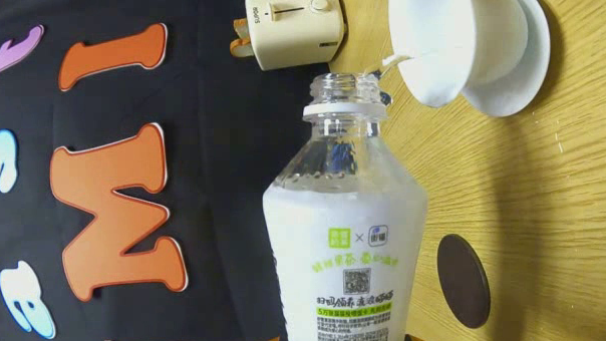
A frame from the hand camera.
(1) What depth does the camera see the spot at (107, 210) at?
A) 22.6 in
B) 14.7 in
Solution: A)
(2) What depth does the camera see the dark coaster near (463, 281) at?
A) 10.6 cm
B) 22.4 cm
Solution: B)
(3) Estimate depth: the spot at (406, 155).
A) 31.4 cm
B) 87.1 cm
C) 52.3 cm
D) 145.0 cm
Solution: A)
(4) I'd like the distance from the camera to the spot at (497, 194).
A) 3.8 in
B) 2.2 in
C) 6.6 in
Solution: C)
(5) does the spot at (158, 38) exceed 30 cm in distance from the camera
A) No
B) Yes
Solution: B)
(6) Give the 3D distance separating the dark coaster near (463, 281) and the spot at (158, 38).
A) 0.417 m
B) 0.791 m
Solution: B)
